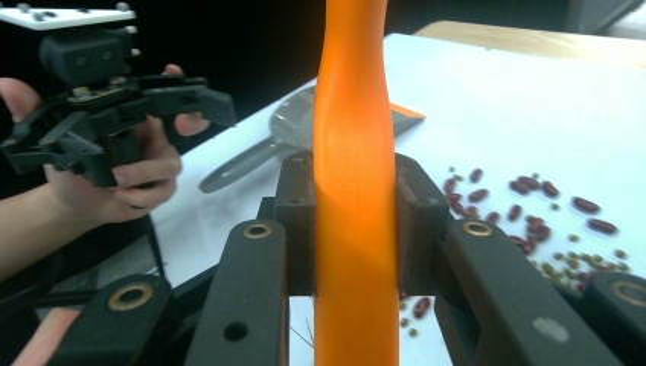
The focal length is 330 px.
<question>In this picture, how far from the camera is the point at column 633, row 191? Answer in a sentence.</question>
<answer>The camera's distance to the point at column 633, row 191 comes out to 10 in.</answer>
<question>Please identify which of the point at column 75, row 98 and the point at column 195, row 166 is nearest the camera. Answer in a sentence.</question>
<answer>Measured from the camera, the closer of the point at column 75, row 98 and the point at column 195, row 166 is the point at column 75, row 98.</answer>
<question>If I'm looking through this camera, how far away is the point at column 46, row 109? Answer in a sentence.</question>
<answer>The point at column 46, row 109 appears at a camera distance of 9 in.</answer>
